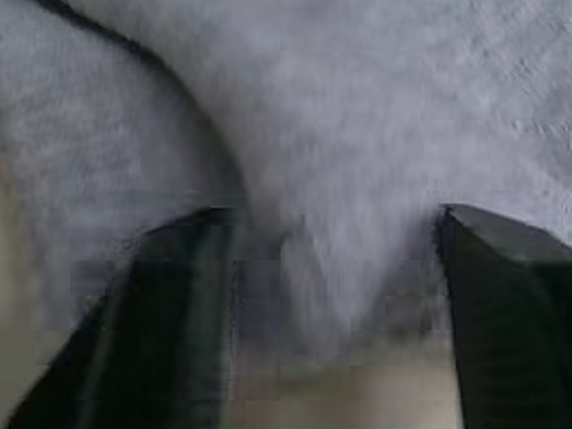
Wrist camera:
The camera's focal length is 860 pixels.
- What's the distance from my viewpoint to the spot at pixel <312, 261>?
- ~91 mm.
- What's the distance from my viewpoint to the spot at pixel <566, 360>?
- ~66 mm.
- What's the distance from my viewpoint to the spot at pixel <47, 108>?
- ~111 mm.
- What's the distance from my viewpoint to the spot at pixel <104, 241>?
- ~101 mm.
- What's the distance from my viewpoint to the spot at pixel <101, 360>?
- ~67 mm.
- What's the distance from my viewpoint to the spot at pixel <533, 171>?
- ~120 mm.
